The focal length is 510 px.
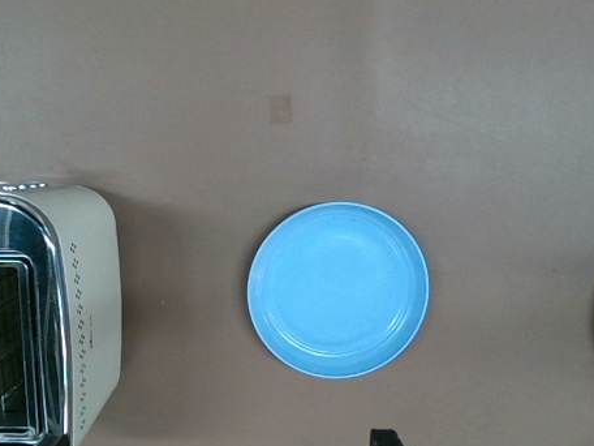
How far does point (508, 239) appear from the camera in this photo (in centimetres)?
58.6

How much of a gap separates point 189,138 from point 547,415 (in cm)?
53.3

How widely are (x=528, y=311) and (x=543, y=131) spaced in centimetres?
20.3

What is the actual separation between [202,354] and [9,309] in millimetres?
229

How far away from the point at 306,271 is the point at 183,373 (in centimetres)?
18.8

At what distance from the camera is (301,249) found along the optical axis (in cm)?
55.9

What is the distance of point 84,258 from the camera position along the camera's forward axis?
420mm

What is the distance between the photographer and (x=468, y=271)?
1.926 ft

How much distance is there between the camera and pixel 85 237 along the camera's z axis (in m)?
0.430

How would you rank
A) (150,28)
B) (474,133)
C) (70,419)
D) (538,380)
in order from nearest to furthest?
(70,419), (150,28), (474,133), (538,380)

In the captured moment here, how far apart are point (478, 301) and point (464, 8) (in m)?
0.318

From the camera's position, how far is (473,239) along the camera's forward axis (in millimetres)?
583

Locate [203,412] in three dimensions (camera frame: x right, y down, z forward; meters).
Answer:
(-0.111, 0.225, 0.580)

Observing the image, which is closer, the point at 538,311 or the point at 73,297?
the point at 73,297

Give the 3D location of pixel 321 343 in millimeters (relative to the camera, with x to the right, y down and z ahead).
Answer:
(27, 138, 573)

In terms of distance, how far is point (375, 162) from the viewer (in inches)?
22.13

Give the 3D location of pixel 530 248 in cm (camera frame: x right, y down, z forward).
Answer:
(26.3, 2.9, 59.0)

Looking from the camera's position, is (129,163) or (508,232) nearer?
(129,163)

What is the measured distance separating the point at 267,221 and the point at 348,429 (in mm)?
270

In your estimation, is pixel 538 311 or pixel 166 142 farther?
pixel 538 311

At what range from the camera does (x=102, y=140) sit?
533 millimetres

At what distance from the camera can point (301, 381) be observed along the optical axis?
586mm

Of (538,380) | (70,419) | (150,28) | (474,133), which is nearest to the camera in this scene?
(70,419)
